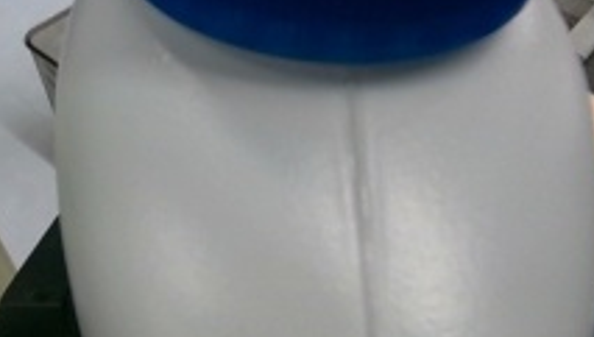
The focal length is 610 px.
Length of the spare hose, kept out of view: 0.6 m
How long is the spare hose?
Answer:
The spare hose is 0.6 m long.
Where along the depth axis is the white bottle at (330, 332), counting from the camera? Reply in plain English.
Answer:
In camera coordinates, the white bottle at (330, 332) has a depth of 6.3cm.
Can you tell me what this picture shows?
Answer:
A close-up of a whitish plastic container with a blue lid-like part at the top and a vertical seam down its front.
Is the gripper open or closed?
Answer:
I can't tell, because no gripper fingers are clearly visible in the photo.
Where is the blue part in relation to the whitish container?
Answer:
On top of it
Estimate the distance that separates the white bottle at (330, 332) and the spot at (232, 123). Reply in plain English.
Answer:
The distance from the white bottle at (330, 332) to the spot at (232, 123) is 2.7cm.
